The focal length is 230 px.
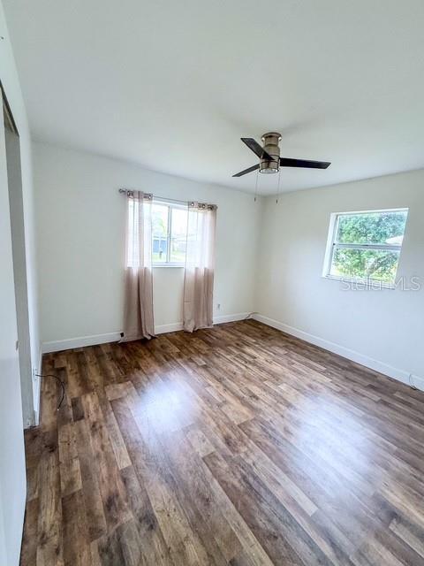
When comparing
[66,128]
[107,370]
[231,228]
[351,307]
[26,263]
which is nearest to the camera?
[26,263]

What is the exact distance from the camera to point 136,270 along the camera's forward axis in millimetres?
3305

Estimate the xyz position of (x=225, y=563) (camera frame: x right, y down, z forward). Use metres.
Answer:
(0.06, 1.31, 1.08)

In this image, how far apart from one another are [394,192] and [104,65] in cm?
319

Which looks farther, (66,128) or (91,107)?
(66,128)

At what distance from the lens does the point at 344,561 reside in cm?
113

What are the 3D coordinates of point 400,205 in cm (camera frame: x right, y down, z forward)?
(224, -92, 277)

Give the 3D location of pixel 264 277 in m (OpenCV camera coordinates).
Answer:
(1.04, -0.11, 4.61)

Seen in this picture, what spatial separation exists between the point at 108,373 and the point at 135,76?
263cm

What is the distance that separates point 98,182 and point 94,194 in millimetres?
158

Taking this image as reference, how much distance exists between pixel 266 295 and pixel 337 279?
1.44 meters

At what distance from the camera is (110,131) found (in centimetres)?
218

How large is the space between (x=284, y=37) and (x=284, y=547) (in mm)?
2489

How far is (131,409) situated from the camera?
6.73 ft

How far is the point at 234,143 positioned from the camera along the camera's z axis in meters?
2.26

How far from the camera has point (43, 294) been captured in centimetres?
281

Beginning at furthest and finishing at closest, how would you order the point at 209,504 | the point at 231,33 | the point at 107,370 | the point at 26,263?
the point at 107,370 → the point at 26,263 → the point at 209,504 → the point at 231,33

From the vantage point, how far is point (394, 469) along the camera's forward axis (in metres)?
1.64

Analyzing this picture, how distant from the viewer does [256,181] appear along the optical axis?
11.5 feet

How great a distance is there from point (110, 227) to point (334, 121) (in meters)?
2.68

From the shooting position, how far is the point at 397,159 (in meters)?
2.38

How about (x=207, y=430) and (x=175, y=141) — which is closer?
(x=207, y=430)

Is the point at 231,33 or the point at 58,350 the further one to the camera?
the point at 58,350
